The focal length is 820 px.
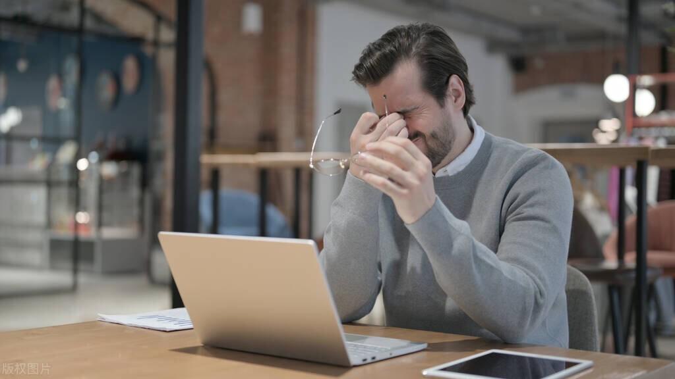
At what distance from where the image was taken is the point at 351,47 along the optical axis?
34.9ft

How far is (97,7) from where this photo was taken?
712 centimetres

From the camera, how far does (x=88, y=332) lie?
132 cm

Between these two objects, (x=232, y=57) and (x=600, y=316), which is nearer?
(x=600, y=316)

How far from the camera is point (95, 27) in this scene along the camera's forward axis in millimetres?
7012

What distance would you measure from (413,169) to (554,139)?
12.5 m

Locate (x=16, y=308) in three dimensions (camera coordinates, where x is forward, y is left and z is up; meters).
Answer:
(5.76, 2.25, -0.84)

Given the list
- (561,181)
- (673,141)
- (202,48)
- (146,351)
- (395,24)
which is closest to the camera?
(146,351)

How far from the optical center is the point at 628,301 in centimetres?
466

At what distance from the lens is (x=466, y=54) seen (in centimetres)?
1232

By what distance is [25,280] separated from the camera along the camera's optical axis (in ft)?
20.0

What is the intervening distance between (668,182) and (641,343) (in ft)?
17.0

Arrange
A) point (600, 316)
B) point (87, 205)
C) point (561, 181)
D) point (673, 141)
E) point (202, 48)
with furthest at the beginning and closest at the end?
point (673, 141)
point (87, 205)
point (600, 316)
point (202, 48)
point (561, 181)

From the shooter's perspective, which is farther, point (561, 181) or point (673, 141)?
point (673, 141)

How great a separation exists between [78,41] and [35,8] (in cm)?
52

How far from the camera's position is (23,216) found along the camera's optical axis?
20.3 feet

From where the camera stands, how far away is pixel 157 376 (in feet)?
3.31

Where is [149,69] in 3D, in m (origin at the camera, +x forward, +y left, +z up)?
(7.82, 1.80, 1.15)

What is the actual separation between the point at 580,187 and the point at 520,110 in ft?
21.6

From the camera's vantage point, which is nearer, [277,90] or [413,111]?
[413,111]

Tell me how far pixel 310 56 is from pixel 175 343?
29.5 ft

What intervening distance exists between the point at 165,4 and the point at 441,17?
158 inches

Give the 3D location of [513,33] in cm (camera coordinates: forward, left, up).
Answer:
(1228, -263, 234)
